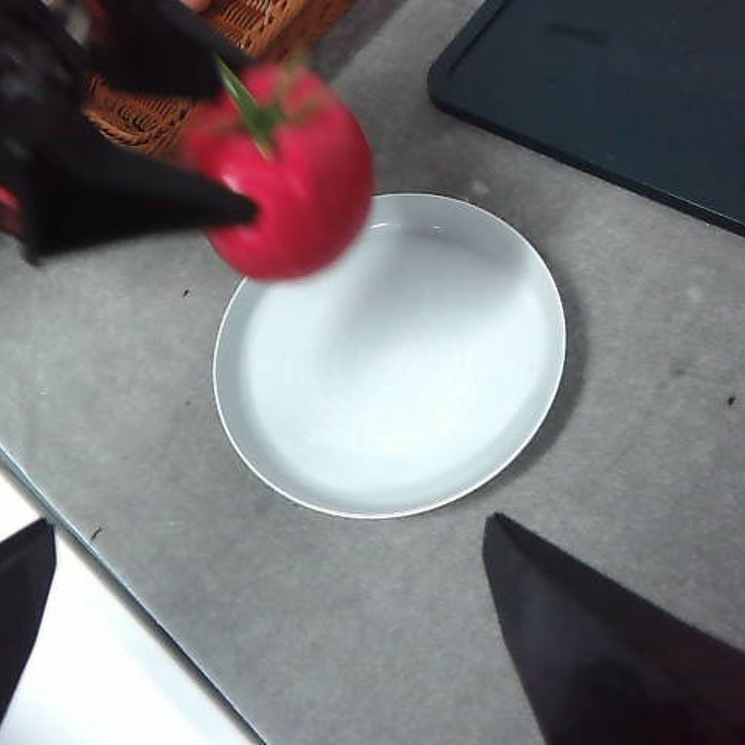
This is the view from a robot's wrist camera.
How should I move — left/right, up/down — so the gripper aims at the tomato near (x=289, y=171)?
You'd go 0.6 cm to the right and 5.0 cm up.

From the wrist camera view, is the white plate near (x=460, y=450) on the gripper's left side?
No.

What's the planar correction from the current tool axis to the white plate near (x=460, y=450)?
To line the gripper up with the white plate near (x=460, y=450) in its own frame, it should move 9.3 cm to the right and 9.0 cm down.

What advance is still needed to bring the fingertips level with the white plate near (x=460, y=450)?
20.3 cm more.

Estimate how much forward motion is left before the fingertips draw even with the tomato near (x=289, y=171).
About 13.6 cm.

